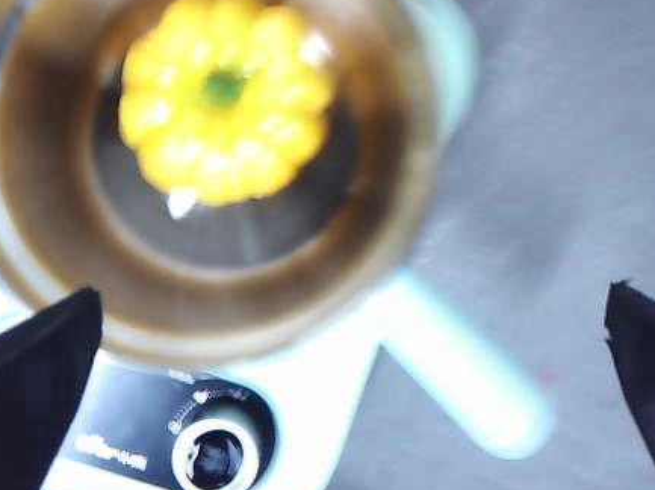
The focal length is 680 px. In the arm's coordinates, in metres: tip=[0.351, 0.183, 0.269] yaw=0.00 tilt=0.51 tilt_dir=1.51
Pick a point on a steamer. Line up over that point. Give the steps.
Steamer: at (384, 221)
Where the gripper would land: (341, 278)
Gap right in the image: about 0.014 m
Gap up in the image: about 0.019 m
Image right, in the arm's axes = (cos(yaw), sin(yaw)) = (cos(0.00), sin(0.00)) = (1.000, 0.000)
Image up, in the arm's axes = (-sin(yaw), cos(yaw)) = (0.000, 1.000)
Move = gap right * image right + gap up * image up = 0.014 * (1.000, 0.000) + 0.019 * (0.000, 1.000) = (0.014, 0.019) m
New position = tip + move = (0.351, 0.183) + (0.014, 0.019) = (0.365, 0.202) m
Length of the move = sqrt(0.014^2 + 0.019^2) = 0.024 m
Lined up before the move (within 0.02 m)? 0.024 >= 0.02, so no
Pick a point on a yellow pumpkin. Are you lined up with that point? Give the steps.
Yellow pumpkin: at (224, 93)
Where the gripper would land: (341, 278)
Gap right in the image: about -0.043 m
Gap up in the image: about 0.065 m
Image right, in the arm's axes = (cos(yaw), sin(yaw)) = (cos(0.00), sin(0.00)) = (1.000, 0.000)
Image up, in the arm's axes = (-sin(yaw), cos(yaw)) = (0.000, 1.000)
Move = gap right * image right + gap up * image up = -0.043 * (1.000, 0.000) + 0.065 * (0.000, 1.000) = (-0.043, 0.065) m
New position = tip + move = (0.351, 0.183) + (-0.043, 0.065) = (0.308, 0.248) m
Length of the move = sqrt((-0.043)^2 + 0.065^2) = 0.078 m
Lined up (within 0.02 m)? 0.078 >= 0.02, so no
